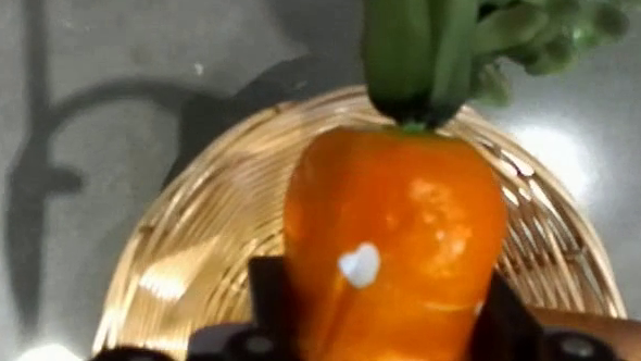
- Guess how far the surface at (24,257) is from the lens.
- 0.244 meters
- Guess how far the surface at (384,26) is from the lens.
- 0.151 meters
- Guess how far the surface at (181,69) is from the lens.
- 0.254 meters
- Guess how far the surface at (46,320) is from the lens.
- 0.247 meters
- Guess how far the surface at (466,281) is from the lens.
- 0.141 meters
- Guess how far the surface at (17,12) is from the lens.
- 0.238 meters
